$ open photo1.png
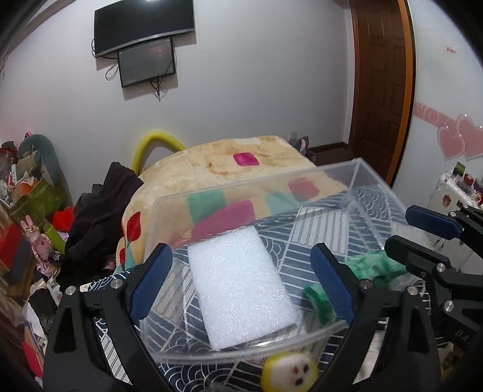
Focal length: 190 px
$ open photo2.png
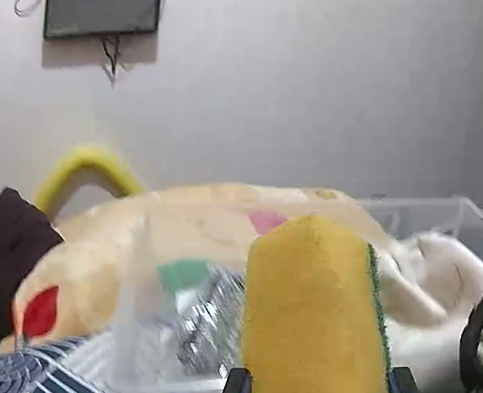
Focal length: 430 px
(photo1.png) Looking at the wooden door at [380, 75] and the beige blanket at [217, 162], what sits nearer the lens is the beige blanket.
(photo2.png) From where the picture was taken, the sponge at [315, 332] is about 0.104 m away.
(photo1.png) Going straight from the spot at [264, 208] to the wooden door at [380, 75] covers 2.069 m.
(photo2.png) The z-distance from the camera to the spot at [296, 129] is 1.692 m.
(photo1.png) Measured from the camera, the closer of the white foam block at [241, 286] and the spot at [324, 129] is the white foam block at [241, 286].
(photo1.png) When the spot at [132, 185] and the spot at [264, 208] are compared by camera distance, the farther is the spot at [132, 185].
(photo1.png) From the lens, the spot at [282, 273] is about 0.185 m away.
